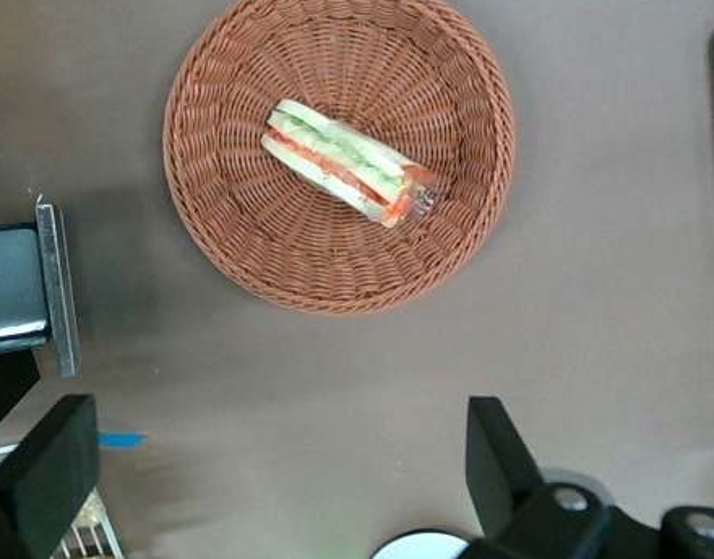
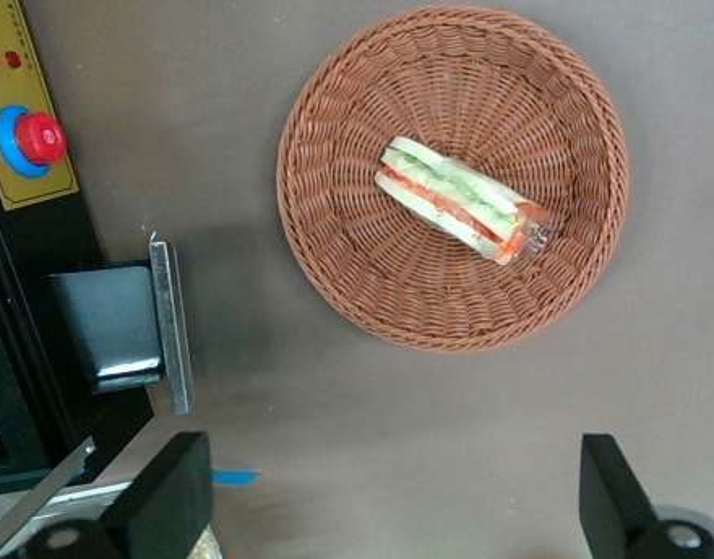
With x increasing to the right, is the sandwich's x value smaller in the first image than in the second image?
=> yes
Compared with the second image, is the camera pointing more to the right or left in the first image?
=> right
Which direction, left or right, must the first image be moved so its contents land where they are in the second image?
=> right
